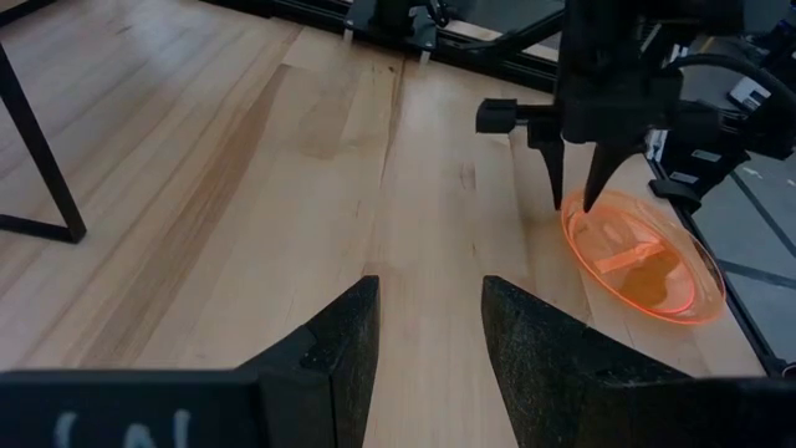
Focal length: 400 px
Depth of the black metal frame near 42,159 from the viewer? approx. 212 millimeters
